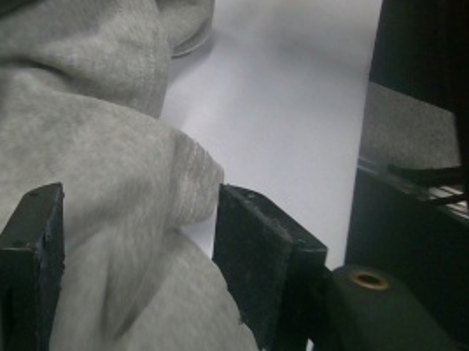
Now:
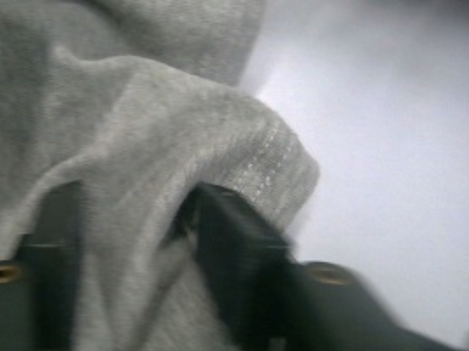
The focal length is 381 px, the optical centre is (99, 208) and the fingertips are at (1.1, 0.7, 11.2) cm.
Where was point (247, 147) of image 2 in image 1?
[181, 165]
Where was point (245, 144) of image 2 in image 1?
[179, 163]
